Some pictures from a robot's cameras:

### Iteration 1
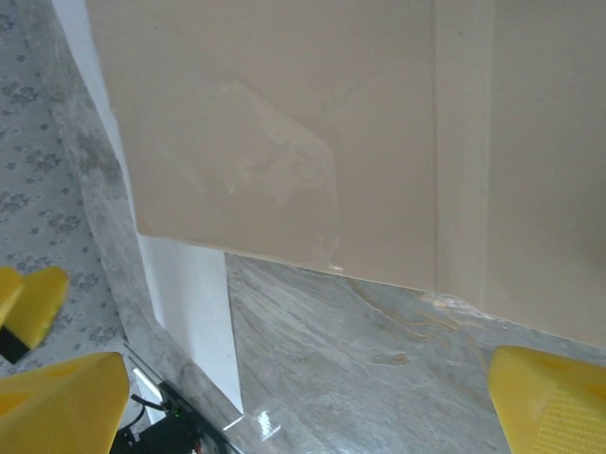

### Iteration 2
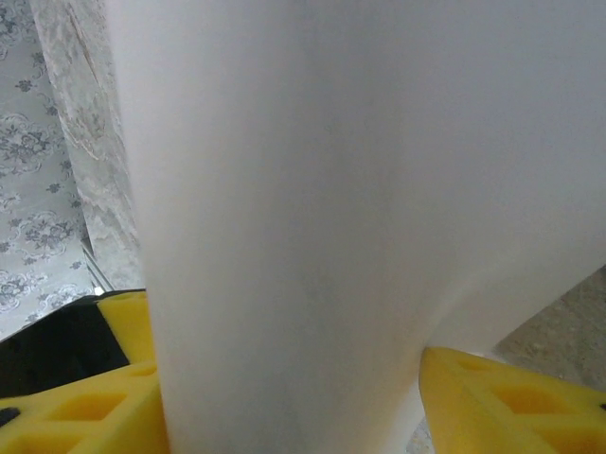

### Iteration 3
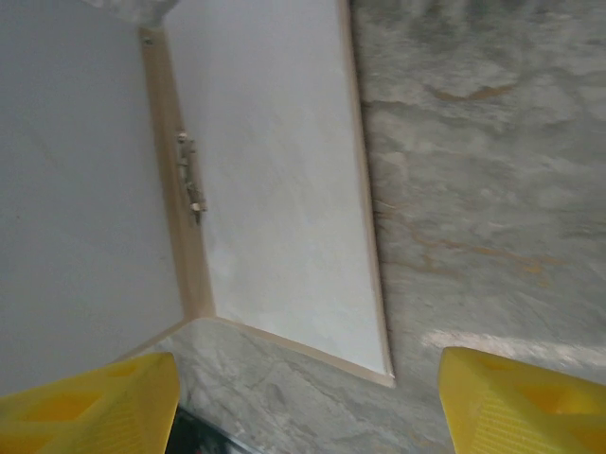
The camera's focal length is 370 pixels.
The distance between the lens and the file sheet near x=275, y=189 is 28 cm.
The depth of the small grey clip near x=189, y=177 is 37 cm.
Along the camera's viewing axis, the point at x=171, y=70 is 36 cm out.
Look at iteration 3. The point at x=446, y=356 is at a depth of 9 cm.
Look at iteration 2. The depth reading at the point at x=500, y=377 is 7 cm.
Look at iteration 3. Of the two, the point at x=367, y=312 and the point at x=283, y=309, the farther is the point at x=283, y=309.
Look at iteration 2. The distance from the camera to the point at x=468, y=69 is 8 cm.
